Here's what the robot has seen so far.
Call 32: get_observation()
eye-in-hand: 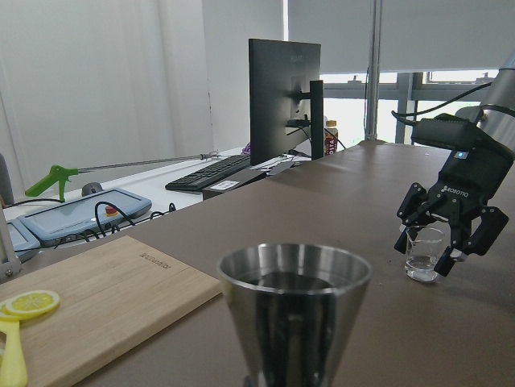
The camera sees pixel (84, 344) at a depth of 39 cm.
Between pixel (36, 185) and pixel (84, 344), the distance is 91 cm.
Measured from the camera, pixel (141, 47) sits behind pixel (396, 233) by 189 cm.
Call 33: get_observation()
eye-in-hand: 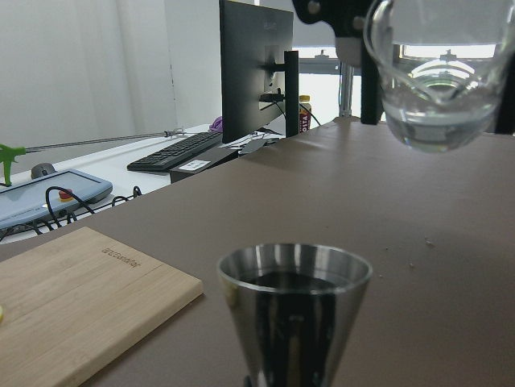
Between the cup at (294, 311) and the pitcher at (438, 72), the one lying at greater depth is the pitcher.
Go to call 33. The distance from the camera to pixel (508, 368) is 32 cm.
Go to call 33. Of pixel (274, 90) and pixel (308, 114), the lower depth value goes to pixel (274, 90).
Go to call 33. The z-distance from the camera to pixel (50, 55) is 234 cm.
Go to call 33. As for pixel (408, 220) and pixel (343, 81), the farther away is pixel (343, 81).
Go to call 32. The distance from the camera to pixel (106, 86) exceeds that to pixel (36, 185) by 146 cm.
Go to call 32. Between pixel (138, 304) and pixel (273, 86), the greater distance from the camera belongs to pixel (273, 86).
